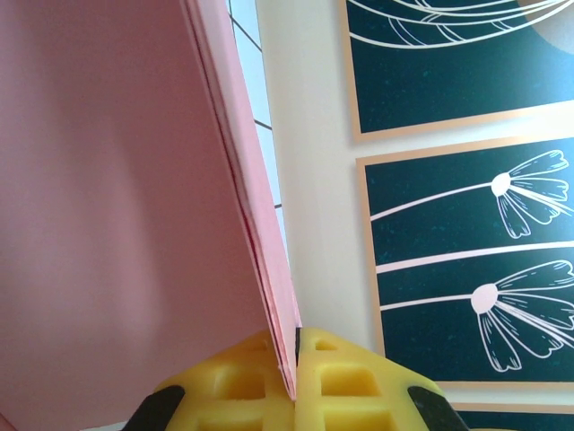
distance camera to the spot at pixel 413,249 ... 476 millimeters
depth at the spot at pixel 510,406 ... 469 millimeters
distance camera to the spot at pixel 478,222 ... 454 millimeters
the spot at pixel 317,286 range from camera ... 509 millimeters
